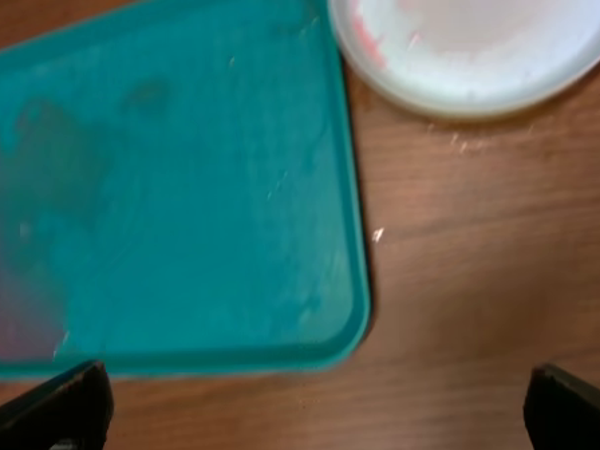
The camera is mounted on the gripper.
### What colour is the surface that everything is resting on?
The surface is brown.

### Depth estimate for the spot at (480, 35), please.
0.278 meters.

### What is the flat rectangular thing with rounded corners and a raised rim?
A tray.

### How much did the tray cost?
Can't tell from the photo.

